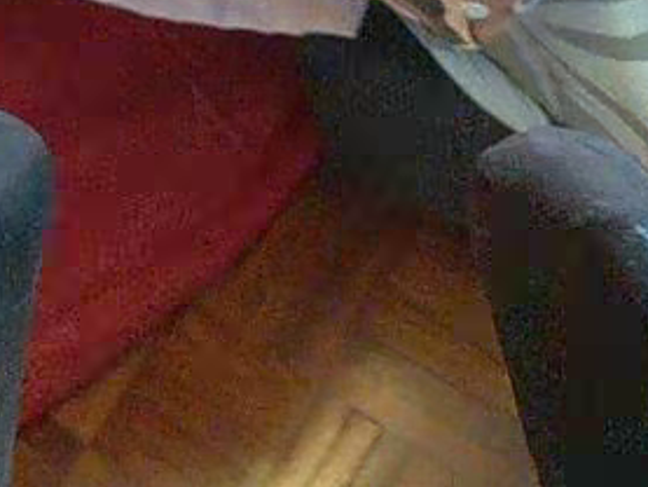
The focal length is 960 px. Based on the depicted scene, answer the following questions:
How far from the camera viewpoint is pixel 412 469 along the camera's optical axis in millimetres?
667

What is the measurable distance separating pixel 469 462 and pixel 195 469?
0.615ft

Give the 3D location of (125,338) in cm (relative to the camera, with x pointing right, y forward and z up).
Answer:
(-14.7, 69.8, -6.9)

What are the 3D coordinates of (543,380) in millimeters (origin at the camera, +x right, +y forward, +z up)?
(20, 94, -12)

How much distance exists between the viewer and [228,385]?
70.6 centimetres

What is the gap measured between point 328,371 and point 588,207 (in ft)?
2.036

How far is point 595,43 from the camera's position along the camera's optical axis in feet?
1.241

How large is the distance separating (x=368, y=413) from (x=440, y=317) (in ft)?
0.277

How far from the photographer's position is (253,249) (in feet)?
2.414

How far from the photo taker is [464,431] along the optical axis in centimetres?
66.9

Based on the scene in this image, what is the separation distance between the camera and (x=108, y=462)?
70.1 cm

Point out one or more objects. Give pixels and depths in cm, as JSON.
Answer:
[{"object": "wood floor", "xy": [312, 469], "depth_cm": 67.6}]

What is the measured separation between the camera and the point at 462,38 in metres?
0.338

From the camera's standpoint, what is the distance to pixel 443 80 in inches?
19.70

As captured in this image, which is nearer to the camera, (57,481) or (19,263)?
(19,263)

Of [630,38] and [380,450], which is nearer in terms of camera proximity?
[630,38]

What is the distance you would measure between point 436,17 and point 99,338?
1.359ft
